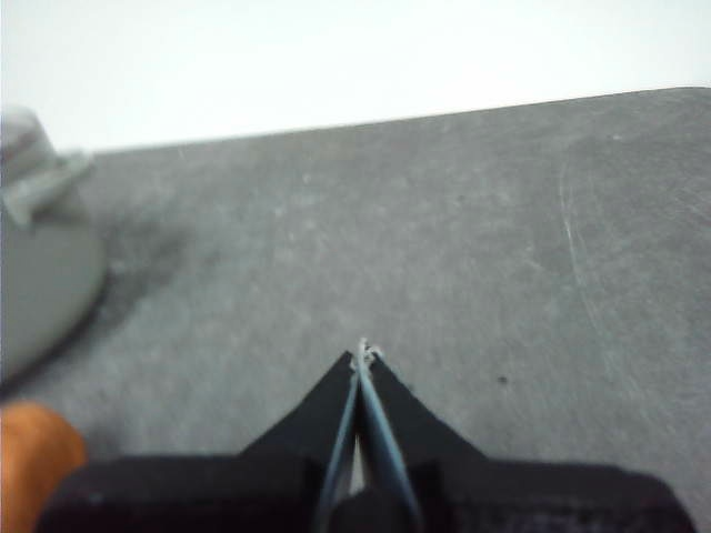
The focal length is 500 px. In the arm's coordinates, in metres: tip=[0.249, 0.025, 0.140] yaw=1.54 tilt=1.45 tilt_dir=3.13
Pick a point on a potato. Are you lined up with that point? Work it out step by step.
Potato: at (34, 460)
Where the gripper would land if lowered straight down: below the image
Offset right in the image: about -0.163 m
Offset up in the image: about 0.055 m
Image right, in the arm's axes = (cos(yaw), sin(yaw)) = (cos(1.54), sin(1.54)) = (0.031, 1.000)
Image up, in the arm's axes = (-sin(yaw), cos(yaw)) = (-1.000, 0.031)
Move = offset right * image right + offset up * image up = -0.163 * (0.031, 1.000) + 0.055 * (-1.000, 0.031) = (-0.060, -0.161) m
Goal = tip + move = (0.249, 0.025) + (-0.060, -0.161) = (0.189, -0.136) m
Length of the move = sqrt((-0.060)^2 + (-0.161)^2) = 0.172 m
Lined up (within 0.02 m)? 0.172 >= 0.02, so no
